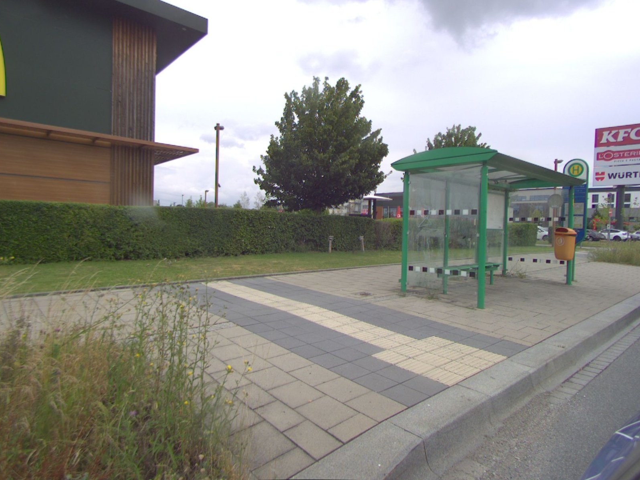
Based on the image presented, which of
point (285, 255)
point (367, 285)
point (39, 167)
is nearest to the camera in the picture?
point (367, 285)

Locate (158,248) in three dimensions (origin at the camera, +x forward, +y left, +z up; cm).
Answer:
(1062, 437, -21)

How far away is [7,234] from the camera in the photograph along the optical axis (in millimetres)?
8495

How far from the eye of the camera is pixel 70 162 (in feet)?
47.2

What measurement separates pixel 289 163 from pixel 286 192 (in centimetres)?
174

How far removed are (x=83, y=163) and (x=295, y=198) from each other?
8.03m

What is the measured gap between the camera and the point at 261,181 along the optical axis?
50.4 feet

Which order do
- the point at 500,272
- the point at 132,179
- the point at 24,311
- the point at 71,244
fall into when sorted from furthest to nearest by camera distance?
the point at 132,179
the point at 500,272
the point at 71,244
the point at 24,311

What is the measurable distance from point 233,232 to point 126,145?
6934mm

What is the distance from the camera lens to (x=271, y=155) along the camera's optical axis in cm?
1495

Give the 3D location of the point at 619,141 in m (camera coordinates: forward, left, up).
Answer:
(73.24, -54.31, 17.30)

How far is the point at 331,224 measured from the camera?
48.4 feet

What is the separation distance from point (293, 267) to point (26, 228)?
609 cm

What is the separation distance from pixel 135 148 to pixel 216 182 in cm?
434

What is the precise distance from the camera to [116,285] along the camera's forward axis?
21.6ft

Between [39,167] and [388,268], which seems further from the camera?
[39,167]

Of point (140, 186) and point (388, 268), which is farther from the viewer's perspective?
point (140, 186)

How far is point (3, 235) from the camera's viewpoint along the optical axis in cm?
846

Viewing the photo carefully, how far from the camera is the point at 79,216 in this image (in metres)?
9.35

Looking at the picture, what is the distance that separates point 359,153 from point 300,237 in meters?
3.51

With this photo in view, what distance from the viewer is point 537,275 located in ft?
34.6

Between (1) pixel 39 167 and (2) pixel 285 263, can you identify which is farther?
(1) pixel 39 167

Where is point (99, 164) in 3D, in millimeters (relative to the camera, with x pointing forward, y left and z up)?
(15013, 8463, 2811)
